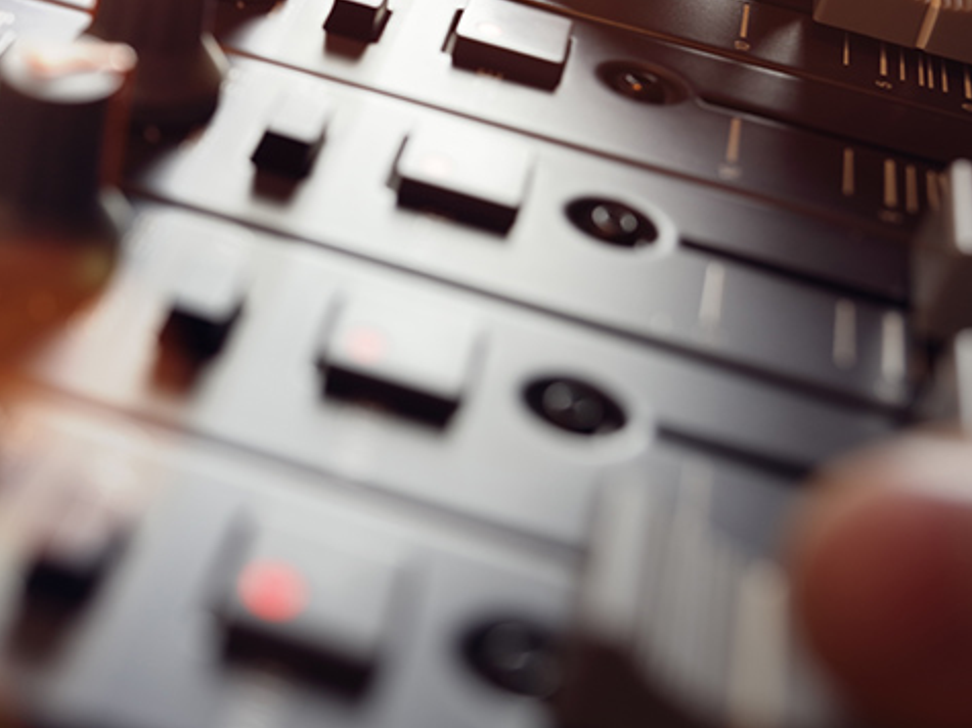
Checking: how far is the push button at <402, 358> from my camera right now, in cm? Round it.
Around 16cm.
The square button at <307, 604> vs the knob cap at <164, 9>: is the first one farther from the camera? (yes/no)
no
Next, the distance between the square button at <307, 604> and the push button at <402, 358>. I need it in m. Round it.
0.02m
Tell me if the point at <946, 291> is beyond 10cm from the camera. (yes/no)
yes
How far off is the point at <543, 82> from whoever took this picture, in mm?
202mm from the camera.
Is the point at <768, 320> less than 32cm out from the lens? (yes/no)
yes
